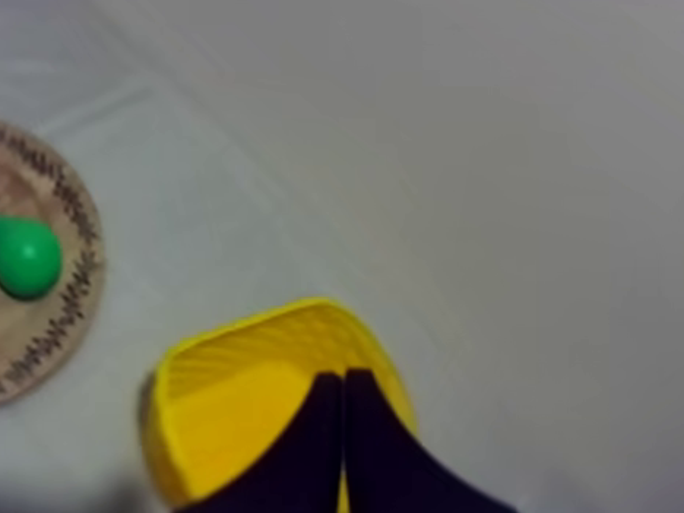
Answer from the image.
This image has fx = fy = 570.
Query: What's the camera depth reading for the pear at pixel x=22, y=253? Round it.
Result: About 16 in
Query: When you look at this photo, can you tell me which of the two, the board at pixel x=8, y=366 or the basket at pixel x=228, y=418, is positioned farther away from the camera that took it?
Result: The basket
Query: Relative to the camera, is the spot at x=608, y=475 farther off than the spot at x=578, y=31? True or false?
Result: True
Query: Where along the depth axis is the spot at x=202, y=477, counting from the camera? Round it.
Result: About 18 in
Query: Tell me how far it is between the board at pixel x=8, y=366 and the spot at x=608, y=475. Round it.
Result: About 27 in
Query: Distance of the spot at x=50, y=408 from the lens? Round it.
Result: About 16 in
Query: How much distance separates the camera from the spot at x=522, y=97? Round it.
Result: About 19 in
